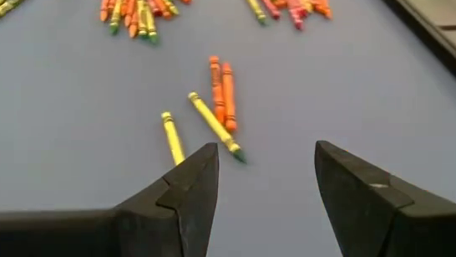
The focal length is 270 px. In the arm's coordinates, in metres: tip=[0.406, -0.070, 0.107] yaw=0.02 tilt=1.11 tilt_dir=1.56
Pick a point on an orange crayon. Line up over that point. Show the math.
Orange crayon: pixel (230, 125)
Going straight down, the gripper lands at: (244, 247)
Offset right in the image ≈ -0.013 m
Offset up in the image ≈ 0.100 m
Image right, in the arm's axes = (cos(yaw), sin(yaw)) = (cos(0.02), sin(0.02)) = (1.000, 0.020)
Image up, in the arm's axes = (-sin(yaw), cos(yaw)) = (-0.020, 1.000)
Move = offset right × image right + offset up × image up = -0.013 × (1.000, 0.020) + 0.100 × (-0.020, 1.000) = (-0.015, 0.100) m
Goal = tip + move = (0.406, -0.070) + (-0.015, 0.100) = (0.391, 0.030) m
Distance to move = √((-0.015)² + 0.100²) = 0.101 m
Lined up to begin with (within 0.02 m)? 0.101 ≥ 0.02, so no
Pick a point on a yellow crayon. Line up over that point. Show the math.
Yellow crayon: pixel (235, 149)
Going straight down, the gripper lands at: (244, 247)
Offset right in the image ≈ -0.008 m
Offset up in the image ≈ 0.075 m
Image right, in the arm's axes = (cos(yaw), sin(yaw)) = (cos(0.02), sin(0.02)) = (1.000, 0.020)
Image up, in the arm's axes = (-sin(yaw), cos(yaw)) = (-0.020, 1.000)
Move = offset right × image right + offset up × image up = -0.008 × (1.000, 0.020) + 0.075 × (-0.020, 1.000) = (-0.009, 0.075) m
Goal = tip + move = (0.406, -0.070) + (-0.009, 0.075) = (0.397, 0.005) m
Distance to move = √((-0.009)² + 0.075²) = 0.076 m
Lined up to begin with (within 0.02 m)? 0.076 ≥ 0.02, so no
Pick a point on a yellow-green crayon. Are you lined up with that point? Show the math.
Yellow-green crayon: pixel (12, 3)
Going straight down, the gripper lands at: (244, 247)
Offset right in the image ≈ -0.298 m
Offset up in the image ≈ 0.275 m
Image right, in the arm's axes = (cos(yaw), sin(yaw)) = (cos(0.02), sin(0.02)) = (1.000, 0.020)
Image up, in the arm's axes = (-sin(yaw), cos(yaw)) = (-0.020, 1.000)
Move = offset right × image right + offset up × image up = -0.298 × (1.000, 0.020) + 0.275 × (-0.020, 1.000) = (-0.303, 0.269) m
Goal = tip + move = (0.406, -0.070) + (-0.303, 0.269) = (0.103, 0.199) m
Distance to move = √((-0.303)² + 0.269²) = 0.405 m
Lined up (within 0.02 m)? 0.405 ≥ 0.02, so no
